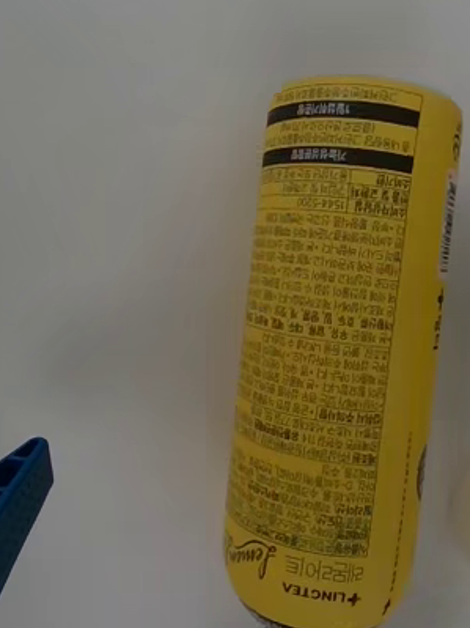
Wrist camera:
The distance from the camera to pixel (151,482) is 24 cm.
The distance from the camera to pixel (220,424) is 24 cm.
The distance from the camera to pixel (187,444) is 24 cm.
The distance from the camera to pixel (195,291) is 23 cm.
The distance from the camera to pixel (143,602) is 24 cm.
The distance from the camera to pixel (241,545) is 19 cm.
